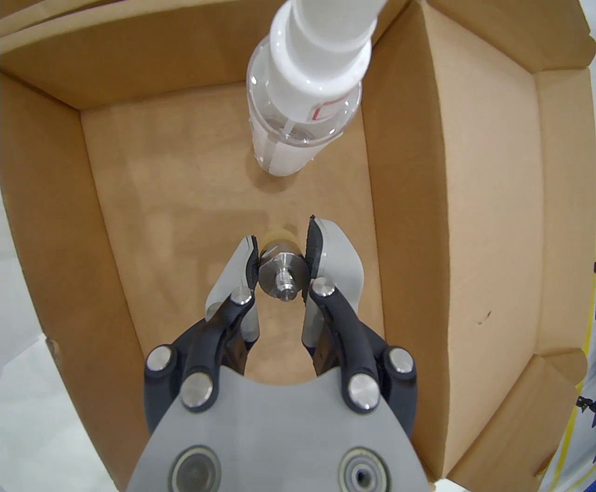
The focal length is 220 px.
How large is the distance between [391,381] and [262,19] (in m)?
0.164

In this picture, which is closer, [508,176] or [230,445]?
[230,445]

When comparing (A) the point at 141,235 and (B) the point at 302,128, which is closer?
(B) the point at 302,128

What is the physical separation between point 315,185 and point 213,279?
0.356ft

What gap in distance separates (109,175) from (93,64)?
7.2cm

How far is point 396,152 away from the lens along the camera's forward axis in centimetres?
14.3

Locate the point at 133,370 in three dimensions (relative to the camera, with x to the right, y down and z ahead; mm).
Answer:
(-120, 102, 164)

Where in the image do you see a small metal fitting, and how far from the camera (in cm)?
(281, 270), 10.8 cm

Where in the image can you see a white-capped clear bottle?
(307, 93)

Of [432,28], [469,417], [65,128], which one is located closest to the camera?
[432,28]

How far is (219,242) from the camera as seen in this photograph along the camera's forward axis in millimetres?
172

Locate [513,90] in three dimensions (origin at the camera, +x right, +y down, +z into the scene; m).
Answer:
(0.180, -0.118, 0.159)

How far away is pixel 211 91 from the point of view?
0.511 feet

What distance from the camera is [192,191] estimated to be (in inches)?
6.48

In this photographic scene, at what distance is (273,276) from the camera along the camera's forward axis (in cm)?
11.0

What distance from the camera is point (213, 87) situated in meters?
0.155

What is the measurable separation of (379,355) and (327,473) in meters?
0.039

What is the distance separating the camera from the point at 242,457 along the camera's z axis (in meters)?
0.046

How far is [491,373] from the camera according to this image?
16.8 cm
